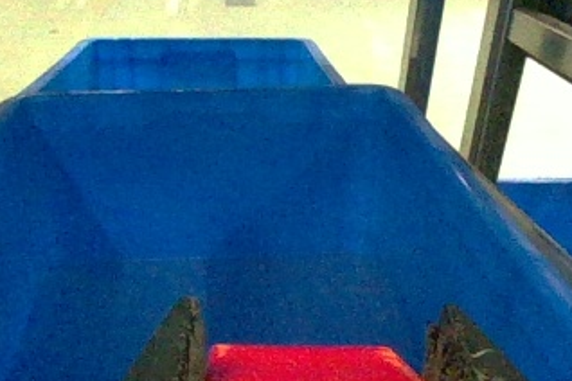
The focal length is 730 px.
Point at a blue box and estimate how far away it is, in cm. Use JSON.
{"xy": [146, 62], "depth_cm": 104.2}
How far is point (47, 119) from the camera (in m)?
0.595
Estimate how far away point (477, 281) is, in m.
0.410
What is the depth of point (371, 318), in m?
0.583
